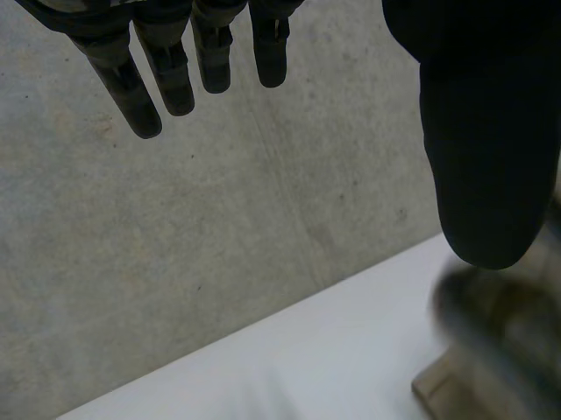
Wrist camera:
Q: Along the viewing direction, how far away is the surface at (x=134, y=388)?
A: 21.6 inches
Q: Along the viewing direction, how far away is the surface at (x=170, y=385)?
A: 20.5 inches
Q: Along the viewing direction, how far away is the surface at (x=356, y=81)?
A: 26.1 inches
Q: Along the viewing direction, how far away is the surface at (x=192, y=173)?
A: 23.2 inches
